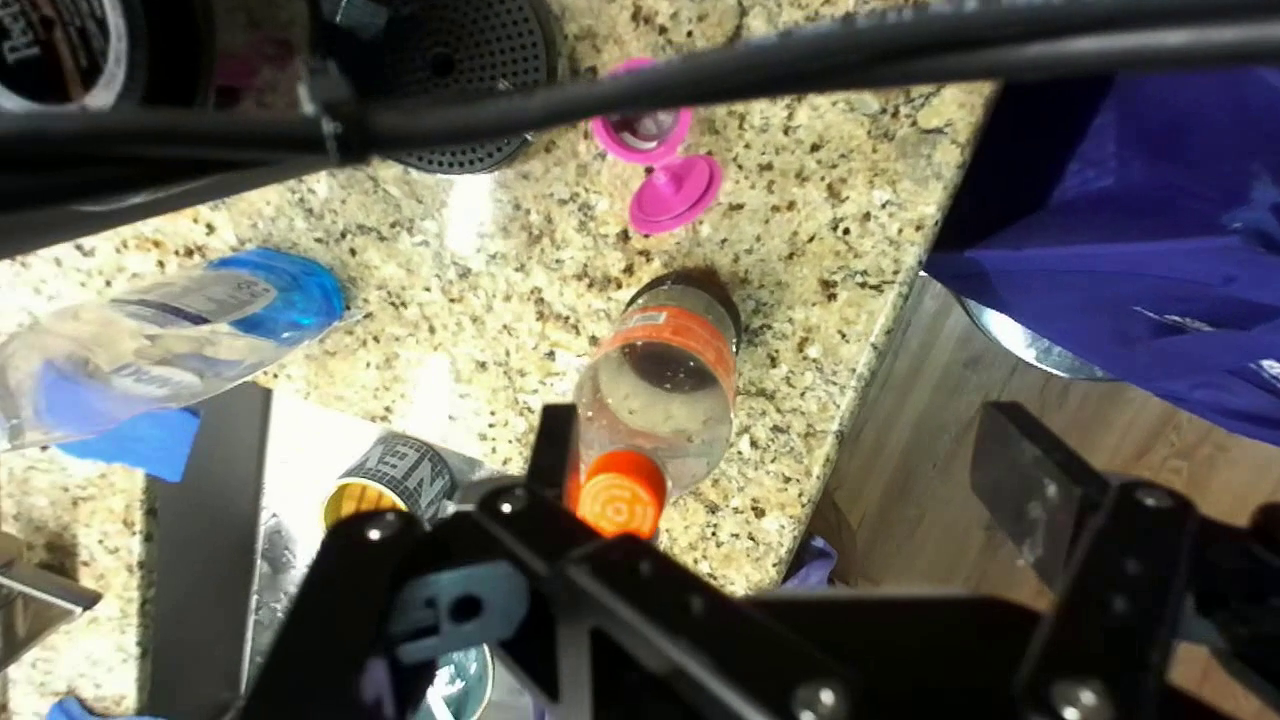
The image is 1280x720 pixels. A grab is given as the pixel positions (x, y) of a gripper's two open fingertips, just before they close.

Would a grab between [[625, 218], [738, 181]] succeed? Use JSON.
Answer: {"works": true}

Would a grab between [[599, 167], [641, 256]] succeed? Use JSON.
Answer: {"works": false, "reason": "slips"}

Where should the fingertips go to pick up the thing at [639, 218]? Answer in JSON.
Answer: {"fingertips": [[659, 142], [695, 236]]}

